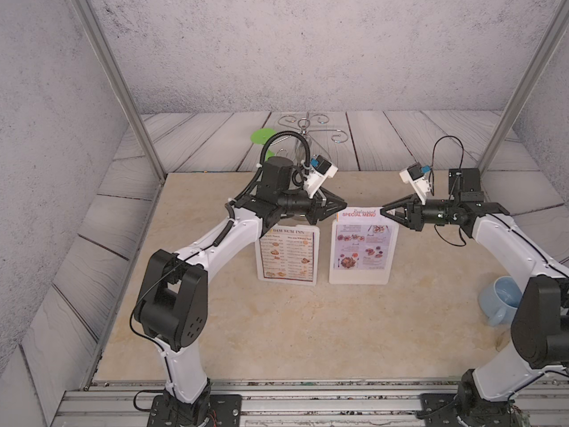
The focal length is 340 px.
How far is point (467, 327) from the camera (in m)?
0.876
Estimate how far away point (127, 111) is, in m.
1.033
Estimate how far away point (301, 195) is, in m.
0.752
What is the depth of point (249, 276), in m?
0.971
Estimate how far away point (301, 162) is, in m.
0.737
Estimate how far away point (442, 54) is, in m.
0.943
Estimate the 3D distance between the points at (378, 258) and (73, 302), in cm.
75.6
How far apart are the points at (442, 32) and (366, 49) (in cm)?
20.1
